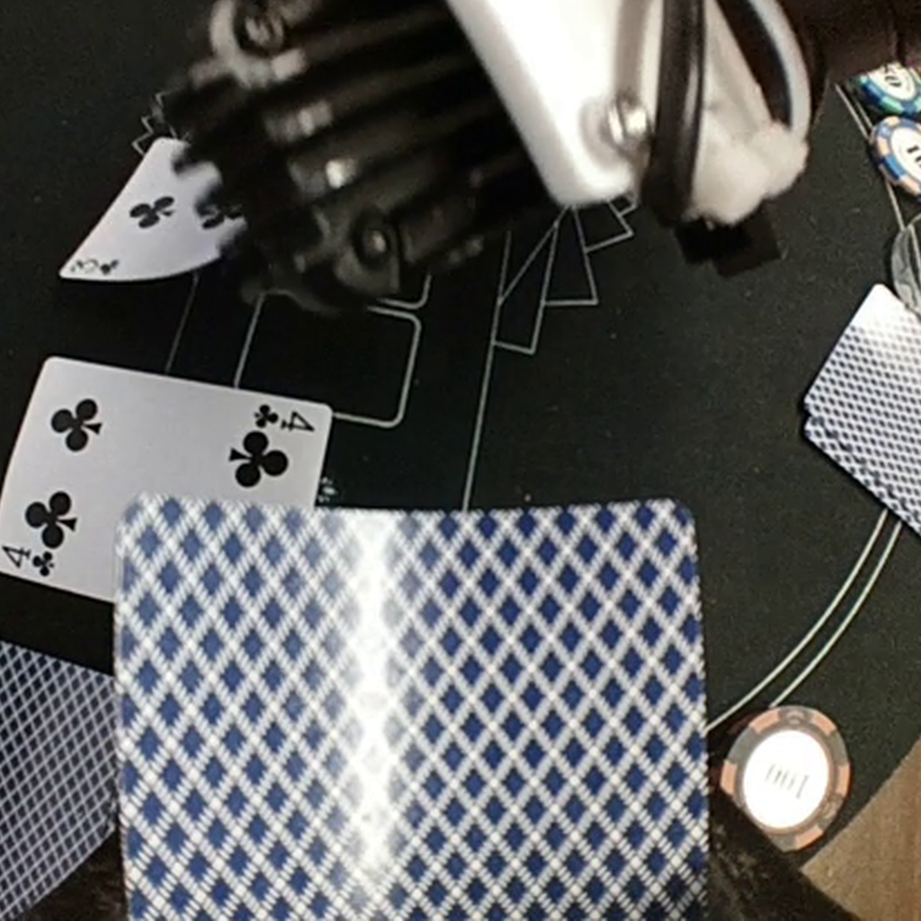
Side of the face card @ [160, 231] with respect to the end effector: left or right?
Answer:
Left, no doubt.
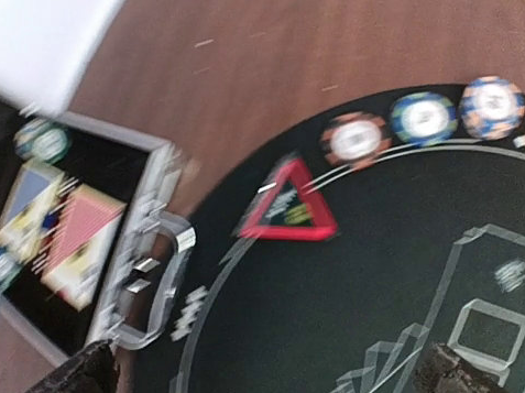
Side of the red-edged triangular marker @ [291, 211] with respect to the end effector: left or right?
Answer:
Right, no doubt.
